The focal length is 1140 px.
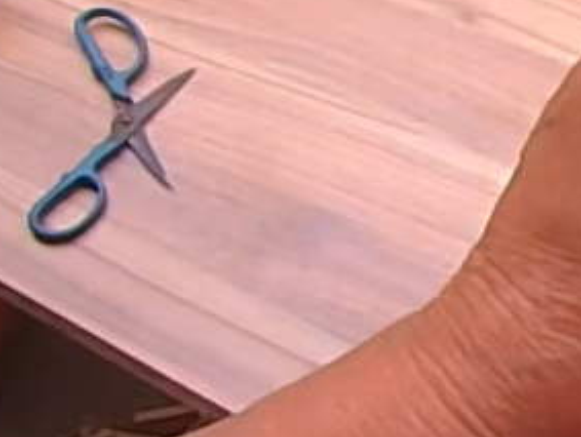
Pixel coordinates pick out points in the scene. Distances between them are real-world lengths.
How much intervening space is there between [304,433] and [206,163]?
55.9cm

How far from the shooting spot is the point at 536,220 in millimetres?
232

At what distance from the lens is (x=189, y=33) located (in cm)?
84.3

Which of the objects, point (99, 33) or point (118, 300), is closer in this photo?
point (118, 300)

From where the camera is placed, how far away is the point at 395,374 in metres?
0.242

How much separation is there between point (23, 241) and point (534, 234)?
1.848ft

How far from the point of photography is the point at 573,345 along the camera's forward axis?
0.728ft

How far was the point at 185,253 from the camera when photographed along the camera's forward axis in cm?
74.9

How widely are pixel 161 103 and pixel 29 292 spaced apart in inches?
6.81

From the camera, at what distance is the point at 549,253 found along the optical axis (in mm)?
228

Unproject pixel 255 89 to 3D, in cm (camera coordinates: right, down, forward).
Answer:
(-2.5, -9.2, 81.2)

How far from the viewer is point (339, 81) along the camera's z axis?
0.817 metres

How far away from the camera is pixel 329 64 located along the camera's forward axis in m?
0.824

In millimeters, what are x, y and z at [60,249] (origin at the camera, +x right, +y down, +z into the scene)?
(-152, 20, 756)

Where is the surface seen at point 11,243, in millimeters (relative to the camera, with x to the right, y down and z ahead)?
(-183, 16, 746)

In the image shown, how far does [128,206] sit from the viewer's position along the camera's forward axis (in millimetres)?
778

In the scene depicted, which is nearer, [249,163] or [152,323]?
[152,323]

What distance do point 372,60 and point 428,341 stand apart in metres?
0.597

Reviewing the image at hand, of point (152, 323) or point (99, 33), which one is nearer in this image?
point (152, 323)

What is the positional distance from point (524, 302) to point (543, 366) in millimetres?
13

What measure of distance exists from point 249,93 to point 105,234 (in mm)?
146
